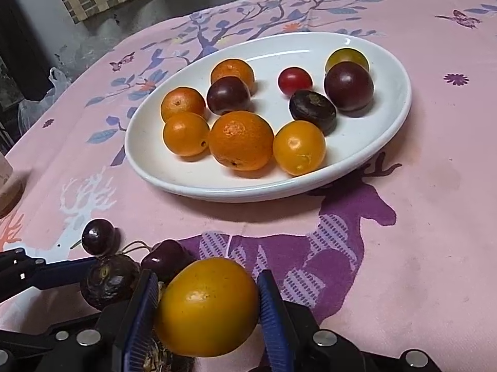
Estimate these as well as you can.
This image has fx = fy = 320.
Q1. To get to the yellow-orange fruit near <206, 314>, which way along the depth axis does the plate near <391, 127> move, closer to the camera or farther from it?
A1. closer

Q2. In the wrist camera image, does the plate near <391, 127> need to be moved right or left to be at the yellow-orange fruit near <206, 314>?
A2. left

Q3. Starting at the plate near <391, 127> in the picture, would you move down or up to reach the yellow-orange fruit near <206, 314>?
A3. down

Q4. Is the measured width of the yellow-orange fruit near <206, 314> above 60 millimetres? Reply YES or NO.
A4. NO

